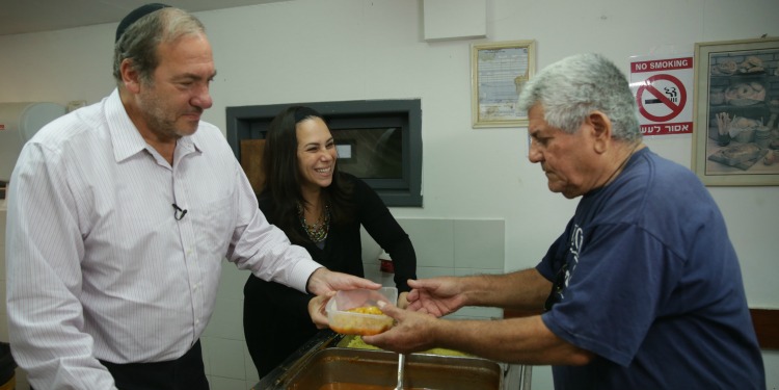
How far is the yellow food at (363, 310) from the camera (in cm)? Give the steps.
Edge pixels: (348, 310), (381, 310)
Actual size ≈ 9.7 cm
Apparent size = 381 − 348 = 33 px
Focal length ≈ 470 px
Depth = focal length × actual size ÷ apparent size = 470 × 9.7 ÷ 33 = 138.2 cm
